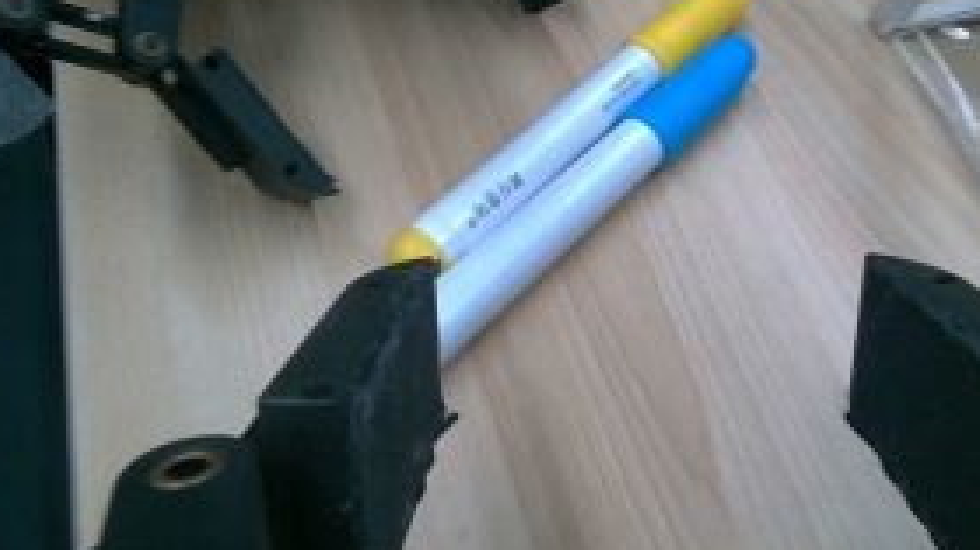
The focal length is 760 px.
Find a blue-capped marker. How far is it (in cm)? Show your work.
Pixel: (670, 117)
Edge pixels: (566, 169), (606, 213)
Apparent size = √((606 - 566)² + (213 - 169)²) = 59 px
Real size ≈ 1.4 cm
Depth = focal length × real size / apparent size = 760 × 1.4 / 59 = 18.0 cm
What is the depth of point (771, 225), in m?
0.20
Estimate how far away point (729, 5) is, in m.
0.22
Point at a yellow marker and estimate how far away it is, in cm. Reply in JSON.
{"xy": [694, 19], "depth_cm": 21.3}
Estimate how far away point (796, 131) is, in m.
0.21
